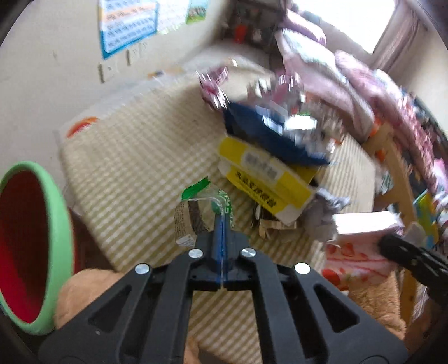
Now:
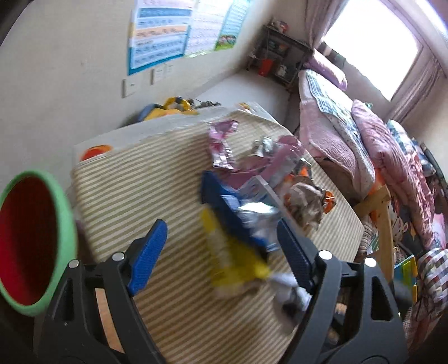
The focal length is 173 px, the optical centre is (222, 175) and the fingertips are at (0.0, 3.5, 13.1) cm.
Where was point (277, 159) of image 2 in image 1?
[279, 93]
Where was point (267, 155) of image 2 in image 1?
[265, 95]
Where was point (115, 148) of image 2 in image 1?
[101, 117]
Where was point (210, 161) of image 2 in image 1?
[207, 107]
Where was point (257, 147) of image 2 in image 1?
[253, 88]
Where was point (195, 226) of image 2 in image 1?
[208, 172]
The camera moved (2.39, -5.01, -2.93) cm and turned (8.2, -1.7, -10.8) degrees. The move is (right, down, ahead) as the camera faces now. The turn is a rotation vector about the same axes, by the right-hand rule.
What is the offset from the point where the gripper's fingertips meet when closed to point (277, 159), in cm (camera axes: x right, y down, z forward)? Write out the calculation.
In image 1: (279, 93)
Lens distortion: too large to triangulate
Estimated depth ≈ 27.0 cm
Right of the camera ≈ 8.9 cm
Down from the camera ≈ -2.6 cm
From the fingertips = (right, down, depth) - fingertips = (8.9, -2.6, 27.0) - (0.0, 3.5, 13.1) = (8.9, -6.1, 13.9) cm
Would the fingertips close on that exact spot? no
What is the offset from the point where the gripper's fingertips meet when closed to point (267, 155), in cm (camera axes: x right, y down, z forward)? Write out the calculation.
In image 1: (265, 95)
Lens distortion: too large to triangulate
Estimated depth ≈ 29.3 cm
Right of the camera = (x - centre x) × depth / focal length = (267 - 222) × 29.3 / 173 = 7.6 cm
Down from the camera = (y - centre y) × depth / focal length = (155 - 175) × 29.3 / 173 = -3.4 cm
From the fingertips = (right, down, depth) - fingertips = (7.6, -3.4, 29.3) - (0.0, 3.5, 13.1) = (7.6, -6.9, 16.2) cm
Would the fingertips close on that exact spot? no
